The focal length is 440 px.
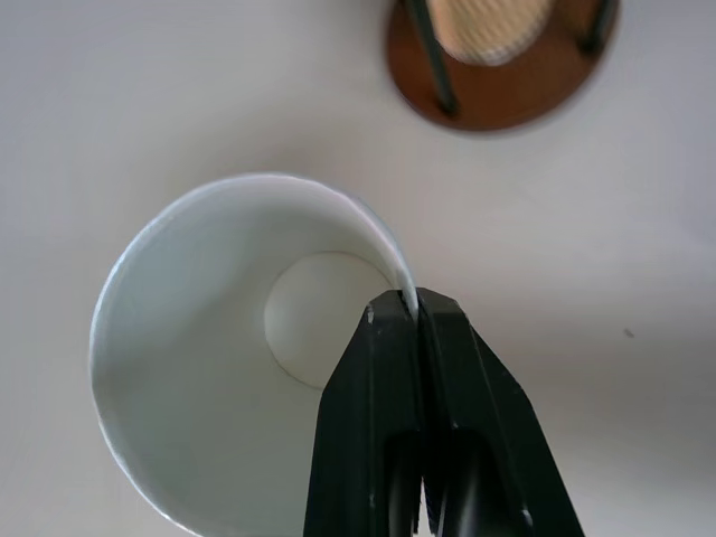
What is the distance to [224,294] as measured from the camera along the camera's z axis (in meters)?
0.134

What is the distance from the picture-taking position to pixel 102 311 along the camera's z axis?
97 mm

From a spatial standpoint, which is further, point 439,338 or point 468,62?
point 468,62

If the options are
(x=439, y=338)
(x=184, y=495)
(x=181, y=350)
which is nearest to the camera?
(x=439, y=338)

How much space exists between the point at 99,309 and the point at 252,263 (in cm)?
4.8

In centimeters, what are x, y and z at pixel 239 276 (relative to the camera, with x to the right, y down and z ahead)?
(-3.7, 0.2, 13.7)

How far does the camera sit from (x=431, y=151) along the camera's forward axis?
22.9cm

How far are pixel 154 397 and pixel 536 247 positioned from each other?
0.582 ft

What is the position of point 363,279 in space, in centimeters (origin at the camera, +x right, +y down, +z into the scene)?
(0.1, 0.3, 14.9)

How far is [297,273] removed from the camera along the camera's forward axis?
0.503ft

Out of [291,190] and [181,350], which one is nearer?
[291,190]

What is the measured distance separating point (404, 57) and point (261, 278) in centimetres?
15.2

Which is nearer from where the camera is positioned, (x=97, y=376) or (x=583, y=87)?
(x=97, y=376)

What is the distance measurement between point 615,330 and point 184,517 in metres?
0.192

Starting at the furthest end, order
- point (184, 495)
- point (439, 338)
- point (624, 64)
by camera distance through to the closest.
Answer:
point (624, 64) > point (184, 495) > point (439, 338)

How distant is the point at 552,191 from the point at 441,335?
16.8cm

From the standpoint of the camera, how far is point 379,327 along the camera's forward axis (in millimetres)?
73

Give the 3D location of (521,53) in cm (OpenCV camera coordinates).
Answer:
(7.9, -10.5, 21.1)

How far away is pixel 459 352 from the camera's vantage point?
0.068m

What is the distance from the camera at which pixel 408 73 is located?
22.8cm

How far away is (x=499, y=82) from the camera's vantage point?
21.4 cm

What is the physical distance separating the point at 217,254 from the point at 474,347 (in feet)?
0.251

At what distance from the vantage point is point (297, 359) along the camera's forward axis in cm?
15.7
